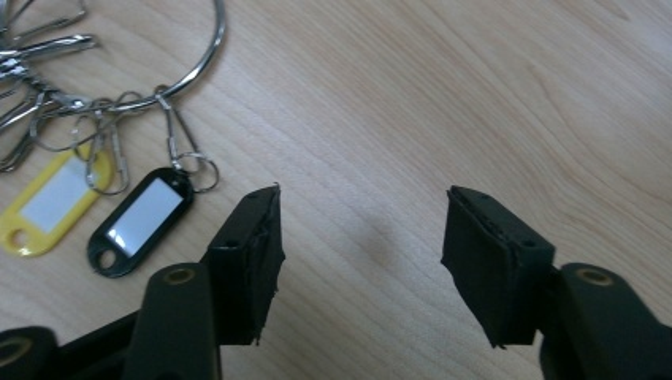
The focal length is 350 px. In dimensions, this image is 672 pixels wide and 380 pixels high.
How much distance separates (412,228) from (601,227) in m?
0.089

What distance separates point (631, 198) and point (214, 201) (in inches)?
7.40

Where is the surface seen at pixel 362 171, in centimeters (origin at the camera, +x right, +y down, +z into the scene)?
(1.1, -0.8, 14.7)

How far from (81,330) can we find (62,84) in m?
0.096

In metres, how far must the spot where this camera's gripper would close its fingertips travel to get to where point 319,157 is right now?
0.042

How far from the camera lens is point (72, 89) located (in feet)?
0.450

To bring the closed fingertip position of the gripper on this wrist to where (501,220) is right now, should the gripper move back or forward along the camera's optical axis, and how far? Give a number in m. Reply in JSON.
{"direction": "back", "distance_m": 0.034}

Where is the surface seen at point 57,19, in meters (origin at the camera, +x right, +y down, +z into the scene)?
(-0.113, -0.069, 0.140)

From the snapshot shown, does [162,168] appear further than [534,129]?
No

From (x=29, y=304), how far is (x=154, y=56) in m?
0.105

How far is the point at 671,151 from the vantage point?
6.53 inches

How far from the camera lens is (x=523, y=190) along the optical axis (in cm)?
15.4

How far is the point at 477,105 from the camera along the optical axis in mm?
158

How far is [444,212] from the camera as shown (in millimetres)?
149

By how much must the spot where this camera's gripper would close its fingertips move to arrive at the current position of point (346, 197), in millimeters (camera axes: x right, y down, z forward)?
(-4, -3, 32)

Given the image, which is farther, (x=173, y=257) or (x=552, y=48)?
(x=552, y=48)

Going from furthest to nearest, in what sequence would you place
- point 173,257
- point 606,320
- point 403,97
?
1. point 403,97
2. point 173,257
3. point 606,320

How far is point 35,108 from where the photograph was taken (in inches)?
5.23

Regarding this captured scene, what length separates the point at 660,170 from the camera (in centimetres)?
16.4

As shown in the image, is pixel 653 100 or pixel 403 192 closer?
pixel 403 192

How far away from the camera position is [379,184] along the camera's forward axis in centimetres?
14.7

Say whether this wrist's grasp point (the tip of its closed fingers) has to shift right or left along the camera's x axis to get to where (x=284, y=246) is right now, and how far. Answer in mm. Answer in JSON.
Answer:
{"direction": "left", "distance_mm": 29}

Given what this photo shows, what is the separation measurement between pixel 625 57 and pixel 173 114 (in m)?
0.216

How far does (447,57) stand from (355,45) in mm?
43

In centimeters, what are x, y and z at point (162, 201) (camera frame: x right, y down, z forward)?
(-6.6, 0.5, 13.1)

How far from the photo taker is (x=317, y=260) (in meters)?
0.139

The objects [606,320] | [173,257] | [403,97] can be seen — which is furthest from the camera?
[403,97]
